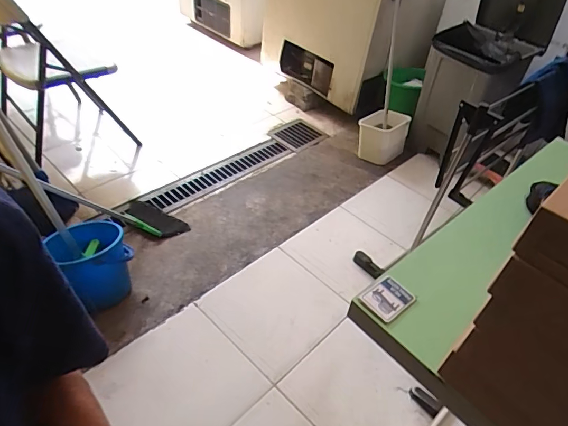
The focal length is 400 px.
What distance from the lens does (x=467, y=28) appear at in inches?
69.50

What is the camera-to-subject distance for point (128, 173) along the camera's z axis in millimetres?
2096

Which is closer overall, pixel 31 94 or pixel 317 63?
pixel 31 94

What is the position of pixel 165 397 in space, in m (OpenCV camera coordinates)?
(-0.323, 0.504, 1.131)

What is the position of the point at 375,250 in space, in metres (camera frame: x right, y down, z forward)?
(0.365, 0.149, 1.569)

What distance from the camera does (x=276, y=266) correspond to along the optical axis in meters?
1.504

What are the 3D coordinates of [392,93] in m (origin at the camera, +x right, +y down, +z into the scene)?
(0.590, -0.648, 2.136)

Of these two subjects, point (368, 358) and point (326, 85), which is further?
point (326, 85)

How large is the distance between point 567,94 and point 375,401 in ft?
4.093

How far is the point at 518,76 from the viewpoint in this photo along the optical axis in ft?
5.495

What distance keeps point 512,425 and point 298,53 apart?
2.242 m

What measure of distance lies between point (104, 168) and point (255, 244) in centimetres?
100.7

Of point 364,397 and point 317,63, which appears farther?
point 317,63

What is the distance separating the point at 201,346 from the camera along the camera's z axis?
1239mm

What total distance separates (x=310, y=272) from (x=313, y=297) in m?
0.114

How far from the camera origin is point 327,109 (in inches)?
93.69

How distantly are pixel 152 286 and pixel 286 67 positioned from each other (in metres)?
1.651

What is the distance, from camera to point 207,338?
125.7 centimetres

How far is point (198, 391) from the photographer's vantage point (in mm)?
1152

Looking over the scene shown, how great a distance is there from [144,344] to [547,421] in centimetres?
110.3

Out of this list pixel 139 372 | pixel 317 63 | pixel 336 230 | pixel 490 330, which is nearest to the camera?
pixel 490 330

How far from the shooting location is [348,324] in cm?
133.3

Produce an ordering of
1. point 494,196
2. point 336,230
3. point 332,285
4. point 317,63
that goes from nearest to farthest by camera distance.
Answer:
point 494,196
point 332,285
point 336,230
point 317,63
